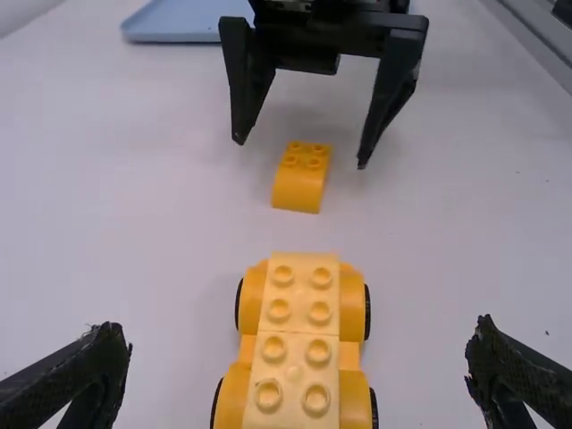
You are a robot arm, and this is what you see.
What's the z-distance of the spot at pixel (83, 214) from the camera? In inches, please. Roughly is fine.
9

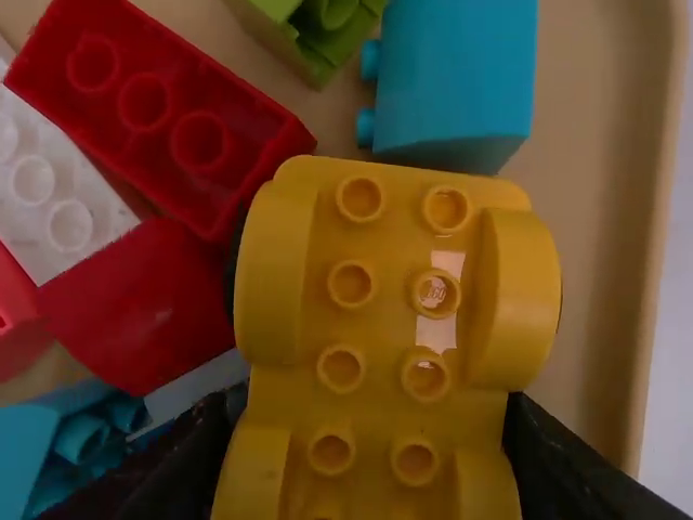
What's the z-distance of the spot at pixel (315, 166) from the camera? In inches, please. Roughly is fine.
3

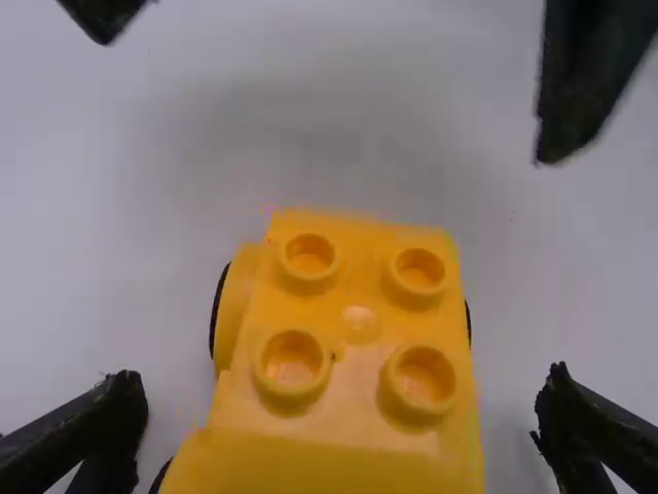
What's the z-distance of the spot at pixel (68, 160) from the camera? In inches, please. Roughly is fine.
6

